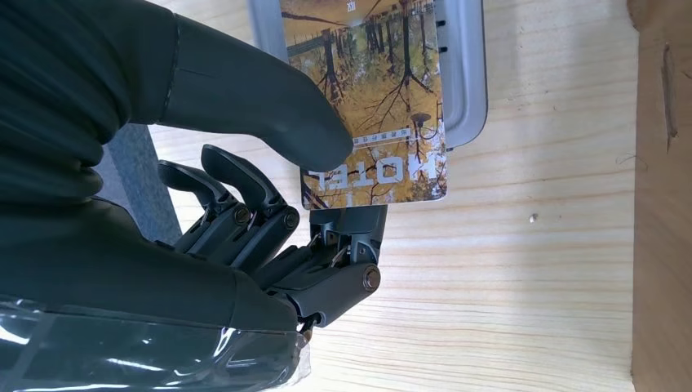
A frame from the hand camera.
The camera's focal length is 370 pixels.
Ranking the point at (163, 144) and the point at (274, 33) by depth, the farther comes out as the point at (163, 144).
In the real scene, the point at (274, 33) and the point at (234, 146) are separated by 0.067 m, point to point.
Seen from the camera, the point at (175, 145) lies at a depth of 0.209 m.
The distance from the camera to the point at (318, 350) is 0.199 m.
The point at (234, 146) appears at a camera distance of 0.192 m.
